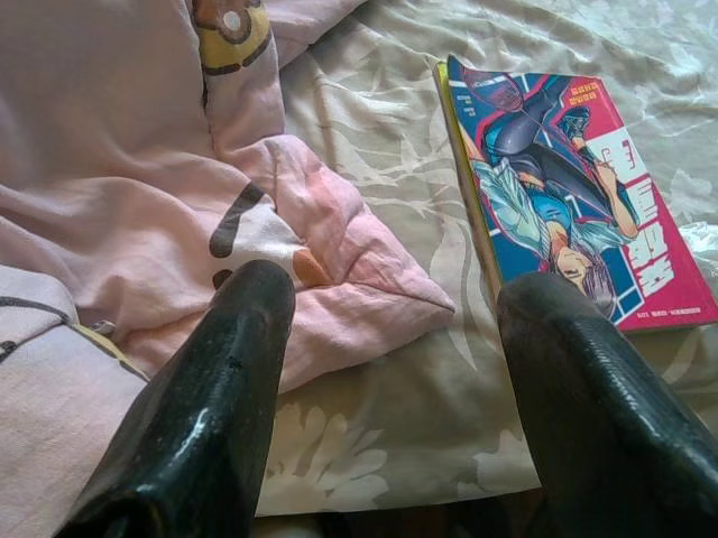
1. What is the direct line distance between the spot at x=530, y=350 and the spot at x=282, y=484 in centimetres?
19
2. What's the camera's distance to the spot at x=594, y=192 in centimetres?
32
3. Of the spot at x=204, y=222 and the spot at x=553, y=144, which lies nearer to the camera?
spot at x=204, y=222
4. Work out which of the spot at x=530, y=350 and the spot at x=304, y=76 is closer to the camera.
spot at x=530, y=350
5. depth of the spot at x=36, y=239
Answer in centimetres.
19
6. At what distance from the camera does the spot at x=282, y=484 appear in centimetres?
23
